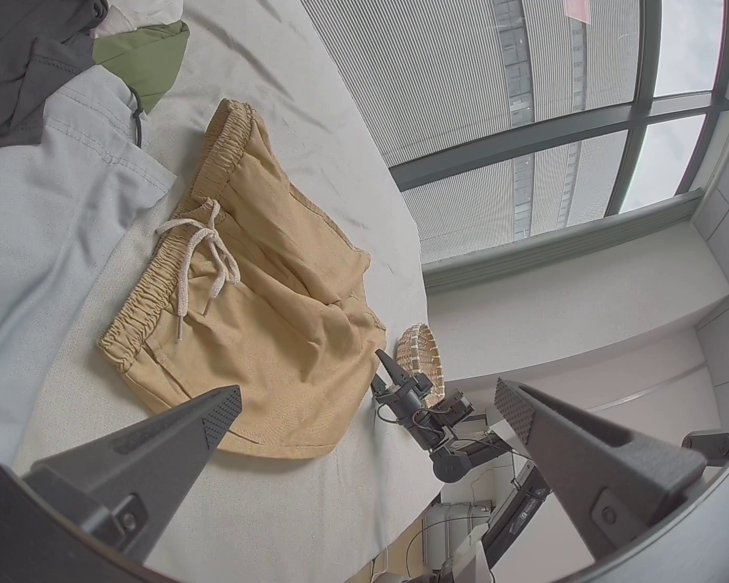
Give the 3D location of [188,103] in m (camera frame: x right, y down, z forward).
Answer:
(-0.206, -0.211, 0.228)

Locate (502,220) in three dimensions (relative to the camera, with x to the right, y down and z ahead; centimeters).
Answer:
(96.9, -47.4, 171.5)

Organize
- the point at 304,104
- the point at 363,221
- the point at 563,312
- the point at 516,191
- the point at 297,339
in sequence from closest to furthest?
the point at 297,339
the point at 304,104
the point at 363,221
the point at 516,191
the point at 563,312

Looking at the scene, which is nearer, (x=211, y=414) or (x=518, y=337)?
(x=211, y=414)

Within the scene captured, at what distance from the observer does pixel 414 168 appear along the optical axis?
1.400m

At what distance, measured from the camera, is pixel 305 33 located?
574 mm

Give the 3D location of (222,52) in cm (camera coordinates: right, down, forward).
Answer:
(-21.0, -34.2, 26.9)

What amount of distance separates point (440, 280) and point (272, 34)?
6.227 feet

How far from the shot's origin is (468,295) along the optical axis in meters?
2.106

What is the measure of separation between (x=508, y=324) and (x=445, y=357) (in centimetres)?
52.9

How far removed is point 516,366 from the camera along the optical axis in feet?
5.793

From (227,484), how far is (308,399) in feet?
0.536

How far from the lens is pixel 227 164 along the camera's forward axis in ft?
0.722

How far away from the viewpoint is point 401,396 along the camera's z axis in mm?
482

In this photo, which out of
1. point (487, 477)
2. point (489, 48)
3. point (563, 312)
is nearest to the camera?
point (489, 48)

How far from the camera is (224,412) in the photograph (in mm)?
81

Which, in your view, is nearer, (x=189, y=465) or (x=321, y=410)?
(x=189, y=465)

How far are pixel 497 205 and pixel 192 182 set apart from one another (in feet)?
5.856

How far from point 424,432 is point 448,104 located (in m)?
1.366

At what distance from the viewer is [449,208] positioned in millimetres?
1625

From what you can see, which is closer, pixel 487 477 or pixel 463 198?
pixel 463 198

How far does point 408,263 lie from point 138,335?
1078mm

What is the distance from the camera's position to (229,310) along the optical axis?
0.248 m
